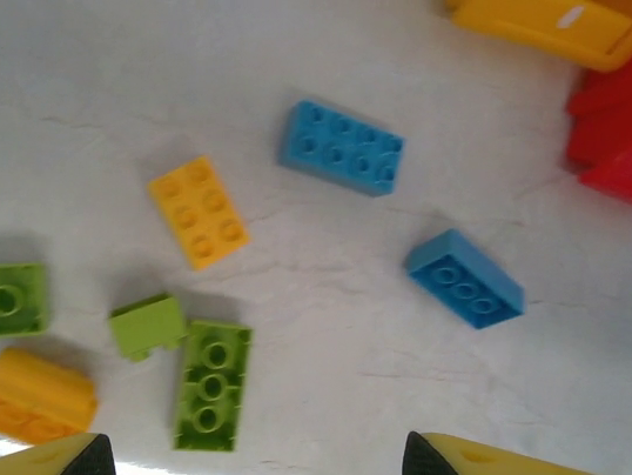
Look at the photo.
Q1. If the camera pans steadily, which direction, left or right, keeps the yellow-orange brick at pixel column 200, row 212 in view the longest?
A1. Left.

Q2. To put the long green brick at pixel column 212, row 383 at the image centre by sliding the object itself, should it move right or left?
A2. Right.

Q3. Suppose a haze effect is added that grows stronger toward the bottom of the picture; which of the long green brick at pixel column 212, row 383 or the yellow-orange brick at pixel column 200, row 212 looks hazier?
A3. The long green brick.

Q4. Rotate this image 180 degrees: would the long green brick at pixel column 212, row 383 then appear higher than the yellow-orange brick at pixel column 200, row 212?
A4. Yes.

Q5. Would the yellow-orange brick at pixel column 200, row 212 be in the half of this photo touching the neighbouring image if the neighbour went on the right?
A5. No.

